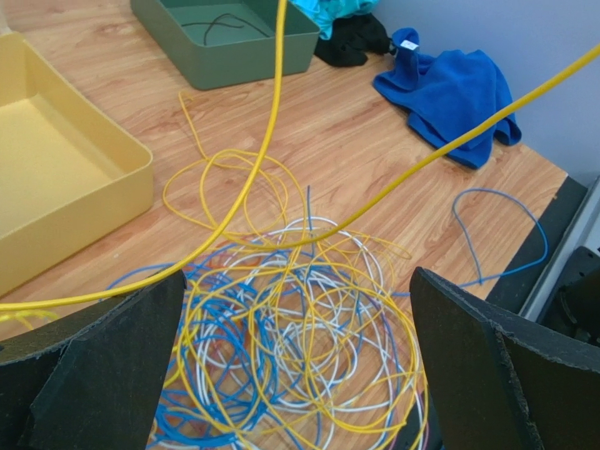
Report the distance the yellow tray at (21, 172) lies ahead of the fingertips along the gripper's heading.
~18.4 cm.
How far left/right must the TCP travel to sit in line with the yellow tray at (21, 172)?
Left by 24.7 cm.
